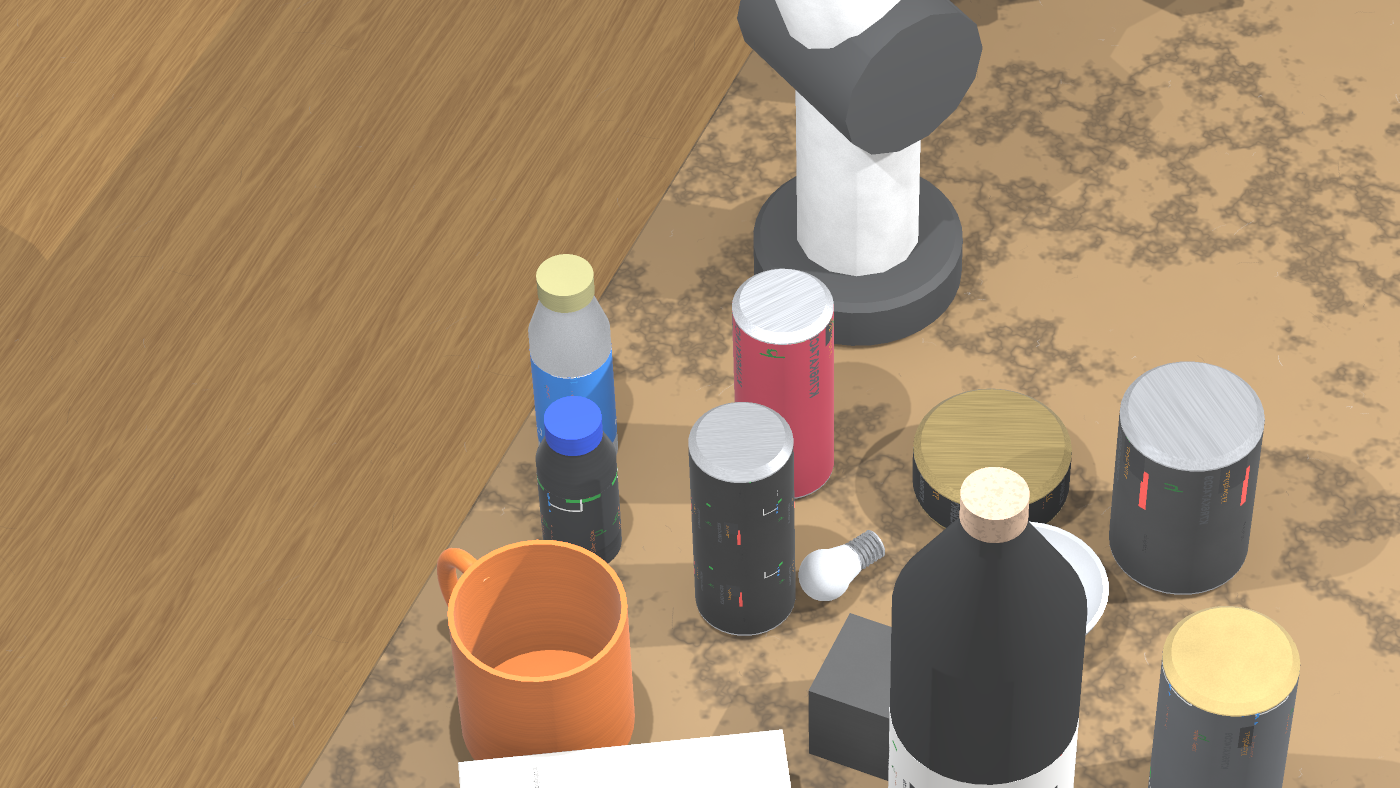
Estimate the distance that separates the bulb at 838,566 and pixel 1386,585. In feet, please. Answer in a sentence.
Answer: A straight line from the bulb at 838,566 to pixel 1386,585 would be 1.0 ft long.
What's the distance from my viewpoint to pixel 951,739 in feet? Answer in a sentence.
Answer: From the viewpoint of this photo, pixel 951,739 is 5.6 ft away.
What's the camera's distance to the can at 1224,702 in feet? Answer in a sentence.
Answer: Measured from the camera, the can at 1224,702 is 5.8 ft away.
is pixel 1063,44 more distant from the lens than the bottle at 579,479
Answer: yep
